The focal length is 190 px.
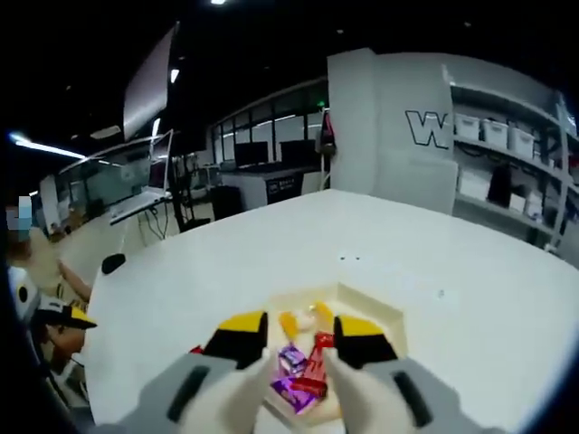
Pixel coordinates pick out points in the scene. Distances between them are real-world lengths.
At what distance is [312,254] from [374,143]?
2.18 meters

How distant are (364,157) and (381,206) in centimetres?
170.4

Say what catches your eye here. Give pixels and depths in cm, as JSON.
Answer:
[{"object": "red wrapper", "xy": [315, 362], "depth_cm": 17.0}, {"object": "container", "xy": [384, 316], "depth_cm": 22.4}]

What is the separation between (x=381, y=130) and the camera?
2.05 m

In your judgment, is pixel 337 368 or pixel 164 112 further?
pixel 164 112

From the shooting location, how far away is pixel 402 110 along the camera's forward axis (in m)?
1.79

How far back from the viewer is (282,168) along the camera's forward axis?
239.6 cm

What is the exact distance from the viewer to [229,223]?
0.63m

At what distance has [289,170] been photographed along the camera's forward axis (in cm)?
224.9

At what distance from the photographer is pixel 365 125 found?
6.687 feet

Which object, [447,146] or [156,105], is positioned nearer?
[156,105]

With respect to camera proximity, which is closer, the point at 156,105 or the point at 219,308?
the point at 219,308

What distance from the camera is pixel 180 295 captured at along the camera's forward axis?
29.8 centimetres

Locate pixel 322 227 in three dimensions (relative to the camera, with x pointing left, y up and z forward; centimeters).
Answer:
(-7.6, 0.0, 58.3)

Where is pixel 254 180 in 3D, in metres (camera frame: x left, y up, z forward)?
(0.515, 0.559, 2.171)

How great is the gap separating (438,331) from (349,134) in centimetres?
246.2

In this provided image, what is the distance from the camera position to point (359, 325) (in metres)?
0.10

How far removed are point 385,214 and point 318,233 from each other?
31.7 centimetres
